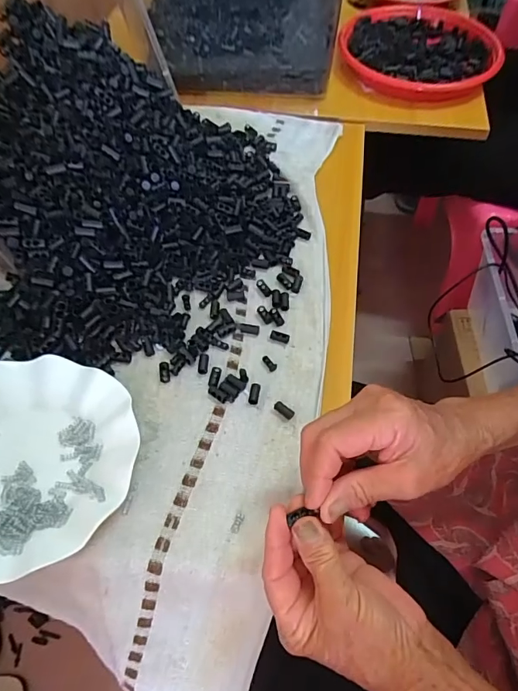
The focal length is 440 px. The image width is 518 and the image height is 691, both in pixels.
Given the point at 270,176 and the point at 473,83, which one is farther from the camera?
the point at 473,83

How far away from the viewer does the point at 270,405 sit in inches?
15.68

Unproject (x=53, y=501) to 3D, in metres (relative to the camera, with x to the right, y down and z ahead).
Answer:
(-0.160, 0.128, 0.351)

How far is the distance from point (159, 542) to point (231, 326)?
0.691 feet

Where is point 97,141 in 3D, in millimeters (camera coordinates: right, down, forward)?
(-156, -193, 506)

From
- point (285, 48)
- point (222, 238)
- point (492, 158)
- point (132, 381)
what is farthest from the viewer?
point (492, 158)

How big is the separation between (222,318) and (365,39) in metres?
0.558

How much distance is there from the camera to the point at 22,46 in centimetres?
57.5

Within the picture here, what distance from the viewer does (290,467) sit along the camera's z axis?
0.362 metres

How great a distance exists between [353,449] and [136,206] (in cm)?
36.1

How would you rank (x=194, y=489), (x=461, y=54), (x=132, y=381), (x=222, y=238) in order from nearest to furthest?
1. (x=194, y=489)
2. (x=132, y=381)
3. (x=222, y=238)
4. (x=461, y=54)

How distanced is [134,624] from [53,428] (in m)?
0.177

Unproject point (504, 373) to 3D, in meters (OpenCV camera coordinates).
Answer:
(0.389, 0.050, 0.665)

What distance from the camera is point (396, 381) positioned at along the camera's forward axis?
3.223ft

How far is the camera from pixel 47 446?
383 mm

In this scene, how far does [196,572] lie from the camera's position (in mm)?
321

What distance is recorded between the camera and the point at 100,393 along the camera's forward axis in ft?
1.309

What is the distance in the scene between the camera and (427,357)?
1013mm

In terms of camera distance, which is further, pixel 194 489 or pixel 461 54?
pixel 461 54

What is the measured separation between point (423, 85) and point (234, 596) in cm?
68.7

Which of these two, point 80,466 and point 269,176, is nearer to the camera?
point 80,466

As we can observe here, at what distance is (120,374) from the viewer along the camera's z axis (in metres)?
0.426

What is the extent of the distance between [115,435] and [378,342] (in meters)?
0.769
